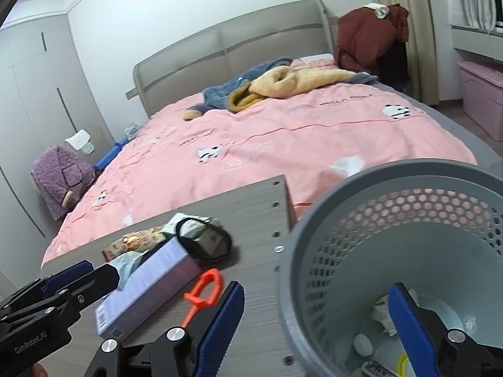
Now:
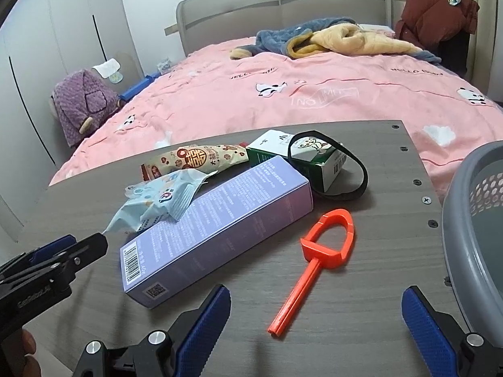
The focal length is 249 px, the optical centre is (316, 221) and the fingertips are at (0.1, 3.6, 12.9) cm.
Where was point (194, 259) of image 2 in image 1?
[133, 311]
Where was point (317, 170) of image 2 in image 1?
[196, 243]
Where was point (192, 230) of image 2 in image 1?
[129, 294]
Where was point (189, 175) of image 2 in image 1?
[129, 257]
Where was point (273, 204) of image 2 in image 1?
[169, 273]
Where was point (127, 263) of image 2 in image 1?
[99, 318]
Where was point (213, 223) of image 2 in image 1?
[139, 289]
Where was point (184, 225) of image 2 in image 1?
[125, 292]
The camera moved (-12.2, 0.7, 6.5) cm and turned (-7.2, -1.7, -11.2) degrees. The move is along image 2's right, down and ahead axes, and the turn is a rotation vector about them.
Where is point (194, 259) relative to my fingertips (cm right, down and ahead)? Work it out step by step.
Same point in image 1: (133, 311)
Lens distortion: too large to triangulate
Estimated depth ≈ 14.7 cm
Right of the camera ≈ -8.0 cm
Down from the camera ≈ 2.4 cm
Offset = (right, down, depth) − fingertips = (-8.0, 2.4, 14.7) − (0.1, 3.6, 12.9) = (-8.1, -1.2, 1.8) cm
Between the fingers? no
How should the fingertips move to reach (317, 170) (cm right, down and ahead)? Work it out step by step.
Same point in image 1: (196, 243)
Lens distortion: too large to triangulate
Estimated depth ≈ 18.7 cm
Right of the camera = (x − centre x) × depth ÷ focal length = (317 − 316) × 18.7 ÷ 249 = 0.1 cm
Down from the camera = (y − centre y) × depth ÷ focal length = (170 − 221) × 18.7 ÷ 249 = -3.8 cm
Offset = (right, down, depth) − fingertips = (0.1, -3.8, 18.7) − (0.1, 3.6, 12.9) = (0.0, -7.4, 5.8) cm
Between the fingers? no
